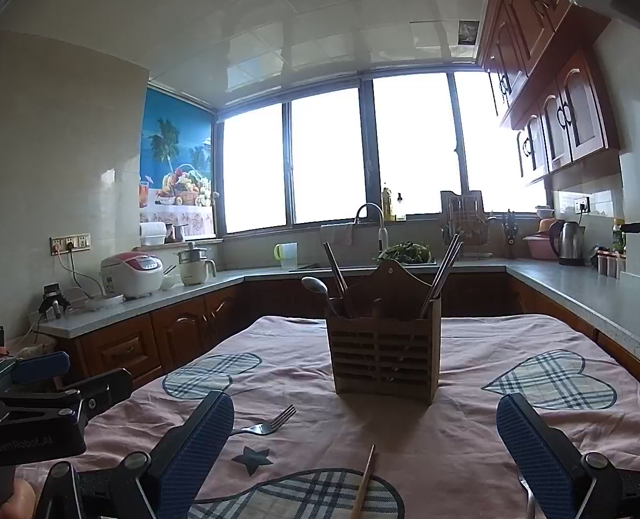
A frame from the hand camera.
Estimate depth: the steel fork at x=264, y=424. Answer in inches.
The steel fork at x=264, y=424 sits about 13.8 inches away.

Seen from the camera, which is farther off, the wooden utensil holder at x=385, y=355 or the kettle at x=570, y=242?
The kettle, I'd say.

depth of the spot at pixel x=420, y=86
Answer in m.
2.096 metres.

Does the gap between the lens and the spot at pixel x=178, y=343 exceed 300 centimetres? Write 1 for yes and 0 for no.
0

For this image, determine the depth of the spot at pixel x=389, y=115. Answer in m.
Around 2.200 metres.

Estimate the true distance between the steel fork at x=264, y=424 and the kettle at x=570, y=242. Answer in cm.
156.3 centimetres

